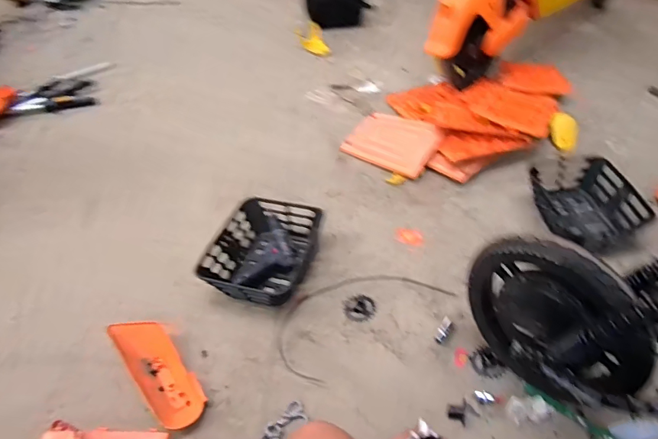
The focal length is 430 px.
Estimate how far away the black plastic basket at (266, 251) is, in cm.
123.6
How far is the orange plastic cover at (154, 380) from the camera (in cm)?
104.8
